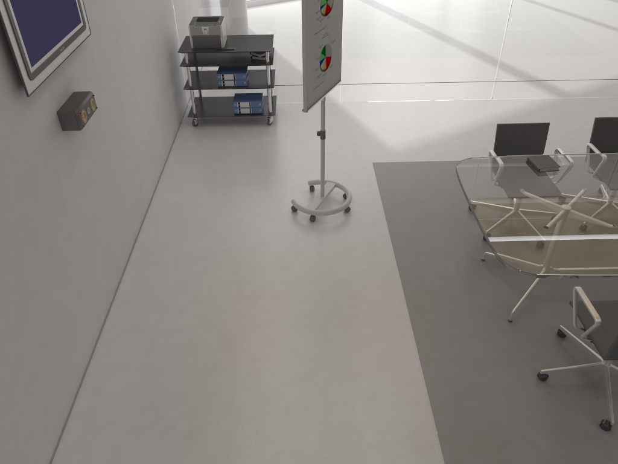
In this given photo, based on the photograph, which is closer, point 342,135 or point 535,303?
point 535,303

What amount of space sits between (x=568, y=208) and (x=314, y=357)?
190cm

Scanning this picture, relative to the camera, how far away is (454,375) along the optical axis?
3.28 meters

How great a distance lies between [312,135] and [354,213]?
1559 mm

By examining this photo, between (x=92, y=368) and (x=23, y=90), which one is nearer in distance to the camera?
(x=23, y=90)

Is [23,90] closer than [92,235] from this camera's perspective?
Yes

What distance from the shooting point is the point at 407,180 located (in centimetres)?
510

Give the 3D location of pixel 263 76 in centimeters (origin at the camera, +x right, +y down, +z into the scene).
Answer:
(-52, -177, 608)

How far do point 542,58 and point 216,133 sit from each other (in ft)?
12.9

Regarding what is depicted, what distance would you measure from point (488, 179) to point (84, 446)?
3.03 m

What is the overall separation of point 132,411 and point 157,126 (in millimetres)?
2939

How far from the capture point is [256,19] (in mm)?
5987

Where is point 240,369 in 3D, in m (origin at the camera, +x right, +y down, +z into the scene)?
(-0.43, 0.86, 3.34)

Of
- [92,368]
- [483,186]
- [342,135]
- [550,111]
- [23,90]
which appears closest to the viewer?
[23,90]

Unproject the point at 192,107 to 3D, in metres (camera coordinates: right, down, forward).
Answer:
(-1.35, -1.43, 6.19)

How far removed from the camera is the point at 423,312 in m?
3.72

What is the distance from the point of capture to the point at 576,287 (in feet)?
9.75

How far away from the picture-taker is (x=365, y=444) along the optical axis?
9.60ft

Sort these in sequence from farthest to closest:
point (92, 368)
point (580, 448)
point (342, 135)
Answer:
point (342, 135)
point (92, 368)
point (580, 448)

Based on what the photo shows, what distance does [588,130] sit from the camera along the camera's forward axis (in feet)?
19.4

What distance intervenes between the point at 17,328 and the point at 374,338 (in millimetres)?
2087

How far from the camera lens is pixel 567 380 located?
10.6 ft

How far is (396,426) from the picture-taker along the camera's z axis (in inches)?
119
